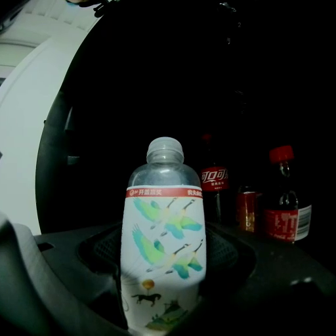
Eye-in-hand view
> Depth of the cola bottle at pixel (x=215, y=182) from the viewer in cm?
17.8 cm
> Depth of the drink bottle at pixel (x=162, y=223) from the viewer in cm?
5.4 cm
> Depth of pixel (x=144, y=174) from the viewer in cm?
7.4 cm
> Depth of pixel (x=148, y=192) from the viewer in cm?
6.3 cm
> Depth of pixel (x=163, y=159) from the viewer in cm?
8.7 cm
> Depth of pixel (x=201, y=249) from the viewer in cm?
5.2 cm
